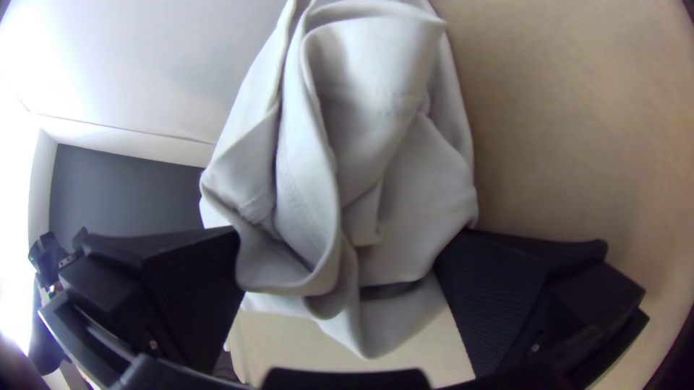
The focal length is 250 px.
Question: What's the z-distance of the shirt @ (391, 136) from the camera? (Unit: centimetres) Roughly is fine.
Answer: 7 centimetres.

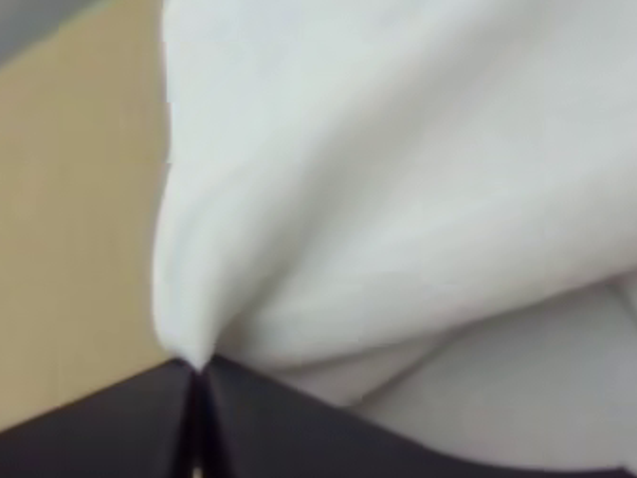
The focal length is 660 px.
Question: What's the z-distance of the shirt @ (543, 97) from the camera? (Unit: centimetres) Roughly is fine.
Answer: 12 centimetres.

